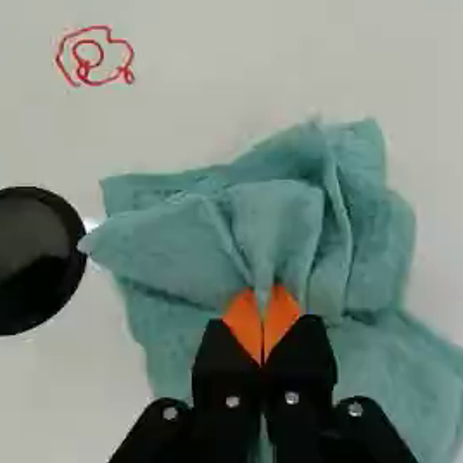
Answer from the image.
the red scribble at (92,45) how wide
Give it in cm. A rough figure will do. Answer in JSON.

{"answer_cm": 5}

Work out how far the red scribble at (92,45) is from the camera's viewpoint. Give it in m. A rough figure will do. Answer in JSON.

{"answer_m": 0.28}

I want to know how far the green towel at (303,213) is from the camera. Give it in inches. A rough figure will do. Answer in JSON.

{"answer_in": 7}

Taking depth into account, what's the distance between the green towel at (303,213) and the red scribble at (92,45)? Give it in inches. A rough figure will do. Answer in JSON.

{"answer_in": 8}

